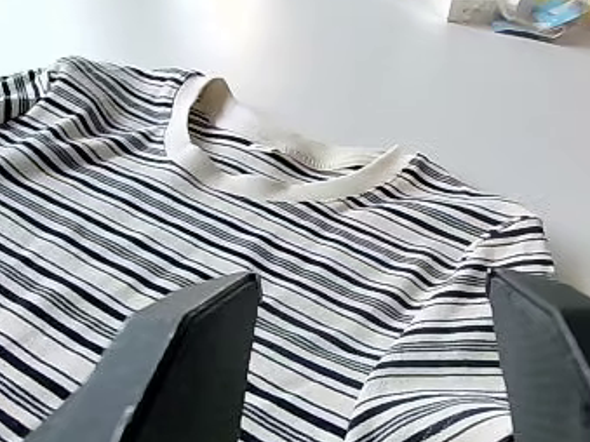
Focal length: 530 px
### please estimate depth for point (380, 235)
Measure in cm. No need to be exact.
about 27 cm

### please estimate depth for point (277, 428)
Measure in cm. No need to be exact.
about 18 cm

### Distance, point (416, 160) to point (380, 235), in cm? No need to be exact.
about 6 cm

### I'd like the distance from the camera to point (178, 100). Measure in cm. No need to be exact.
about 36 cm

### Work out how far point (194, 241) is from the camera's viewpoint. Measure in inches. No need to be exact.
about 10 in

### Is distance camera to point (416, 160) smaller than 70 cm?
yes

